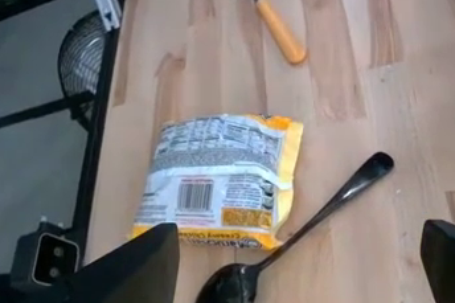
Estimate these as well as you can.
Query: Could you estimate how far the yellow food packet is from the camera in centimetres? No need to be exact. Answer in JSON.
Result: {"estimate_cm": 33}
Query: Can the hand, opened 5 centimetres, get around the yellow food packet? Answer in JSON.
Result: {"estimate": false}
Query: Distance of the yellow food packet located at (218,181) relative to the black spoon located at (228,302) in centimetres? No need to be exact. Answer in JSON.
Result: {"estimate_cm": 9}
